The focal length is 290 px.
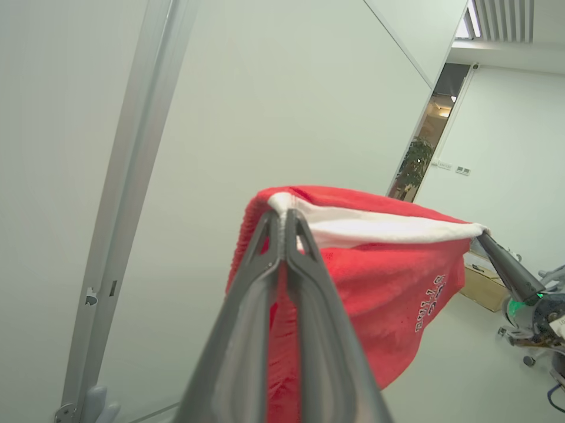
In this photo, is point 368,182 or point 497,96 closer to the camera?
point 368,182

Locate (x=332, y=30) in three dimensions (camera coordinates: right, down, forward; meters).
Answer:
(0.117, -0.423, 0.657)

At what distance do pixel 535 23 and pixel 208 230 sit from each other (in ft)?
11.604

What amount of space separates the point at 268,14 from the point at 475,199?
3784 millimetres

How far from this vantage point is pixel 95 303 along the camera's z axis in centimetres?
51.0

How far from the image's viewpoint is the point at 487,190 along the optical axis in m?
3.410

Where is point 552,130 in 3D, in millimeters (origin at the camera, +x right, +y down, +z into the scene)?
(2901, -873, 3031)

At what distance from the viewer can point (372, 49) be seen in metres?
0.785

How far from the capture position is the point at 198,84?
0.489m

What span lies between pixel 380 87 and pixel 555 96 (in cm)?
352.4

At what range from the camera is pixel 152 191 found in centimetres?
51.0

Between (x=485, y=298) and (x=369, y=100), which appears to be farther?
(x=485, y=298)

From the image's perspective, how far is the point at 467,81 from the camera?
363.4cm

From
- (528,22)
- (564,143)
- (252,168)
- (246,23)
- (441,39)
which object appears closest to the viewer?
(246,23)

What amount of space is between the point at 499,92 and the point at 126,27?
4.274 m

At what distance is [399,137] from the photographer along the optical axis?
110.0 centimetres

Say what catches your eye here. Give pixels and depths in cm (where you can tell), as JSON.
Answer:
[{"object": "cardboard box", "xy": [482, 288], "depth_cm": 289.3}, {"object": "garment", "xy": [379, 276]}, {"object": "metal post", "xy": [126, 194], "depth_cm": 47.8}]

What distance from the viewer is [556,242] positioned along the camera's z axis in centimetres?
295.0
